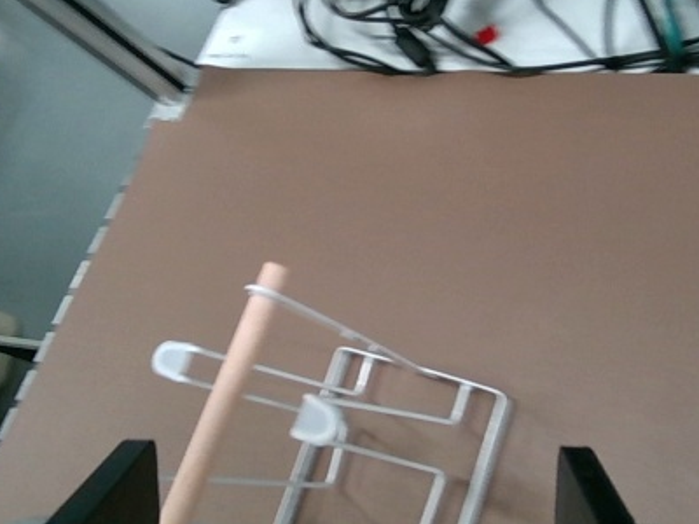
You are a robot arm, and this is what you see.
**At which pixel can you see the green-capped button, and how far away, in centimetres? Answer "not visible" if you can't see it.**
not visible

**I'd like the distance from the camera to the rod. Answer in centimetres. Answer in a sentence. Answer "not visible" if you can't see it.**
It's 31.4 cm away.

**What's the distance from my viewpoint to the rack near x=474, y=463 (centimetres)? Tell me briefly. Answer "not visible" if you can't see it.**
Around 41.9 cm.

